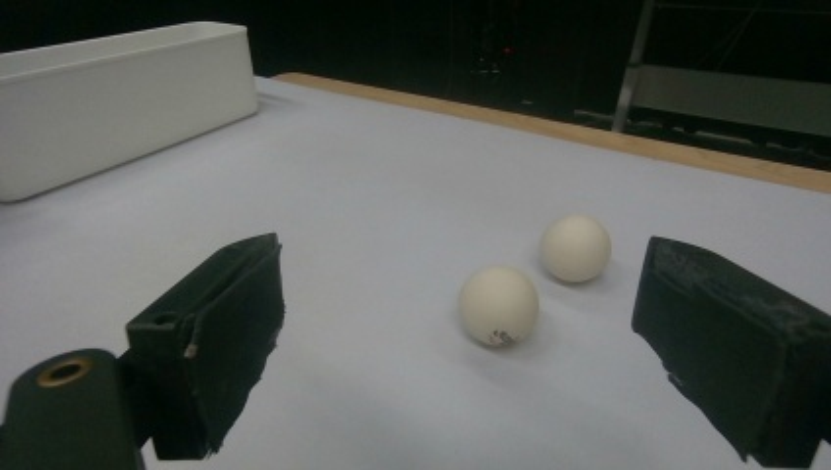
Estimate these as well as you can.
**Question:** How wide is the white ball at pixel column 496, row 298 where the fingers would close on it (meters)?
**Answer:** 0.038 meters

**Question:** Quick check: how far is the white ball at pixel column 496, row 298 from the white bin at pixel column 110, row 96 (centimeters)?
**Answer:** 38.3 centimeters

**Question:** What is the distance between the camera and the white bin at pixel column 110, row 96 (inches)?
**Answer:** 14.7 inches

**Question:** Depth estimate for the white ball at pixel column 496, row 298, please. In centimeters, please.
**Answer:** 20.3 centimeters

